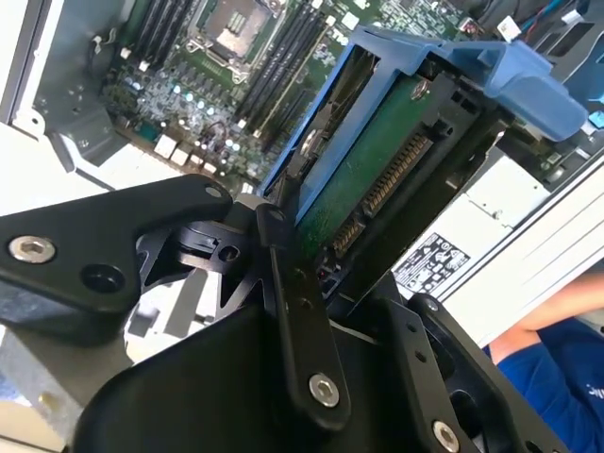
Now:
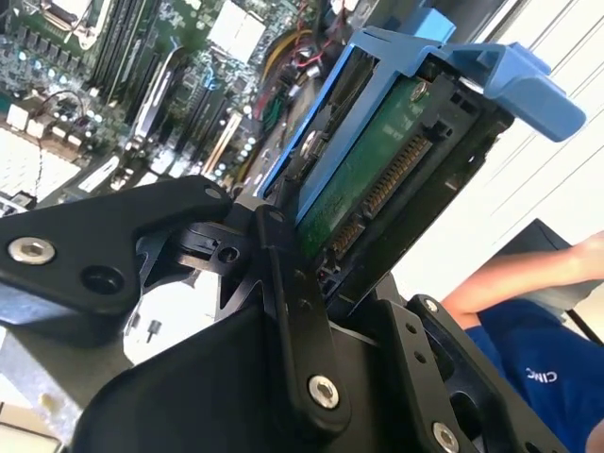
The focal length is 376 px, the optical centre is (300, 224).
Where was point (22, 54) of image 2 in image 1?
[177, 87]
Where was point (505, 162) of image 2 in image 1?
[599, 192]
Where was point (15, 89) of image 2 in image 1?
[160, 118]
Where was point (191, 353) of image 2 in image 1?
on the gripper
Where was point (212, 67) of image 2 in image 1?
hidden
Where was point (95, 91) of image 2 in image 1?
[243, 122]
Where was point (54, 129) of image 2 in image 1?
[192, 157]
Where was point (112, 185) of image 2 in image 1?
hidden
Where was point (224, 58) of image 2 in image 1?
hidden
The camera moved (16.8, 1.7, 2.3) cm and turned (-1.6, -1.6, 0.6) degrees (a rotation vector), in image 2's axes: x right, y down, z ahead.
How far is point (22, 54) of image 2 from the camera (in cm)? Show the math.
In image 1: (177, 87)
Lens distortion: small
With the camera's turn undone = (177, 87) rotated by (1.6, 1.6, -0.6) degrees = (186, 77)
Shift in x = 186 - 22 = 164 px
Pixels from centre = 186 - 300 = -114 px
Depth = (focal length * move right - pixels from centre * move ahead) / shift = (376 * 16.8 - (-114) * 2.3) / 164 = (6316.8 - (-262.2)) / 164 = 6579 / 164 = 40.1 cm
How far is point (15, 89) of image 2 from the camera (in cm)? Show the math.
In image 1: (160, 118)
Lens distortion: small
With the camera's turn undone = (160, 118) rotated by (1.6, 1.6, -0.6) degrees = (170, 109)
Shift in x = 170 - 15 = 155 px
Pixels from centre = 170 - 300 = -130 px
Depth = (focal length * move right - pixels from centre * move ahead) / shift = (376 * 16.8 - (-130) * 2.3) / 155 = (6316.8 - (-299)) / 155 = 6615.8 / 155 = 42.7 cm
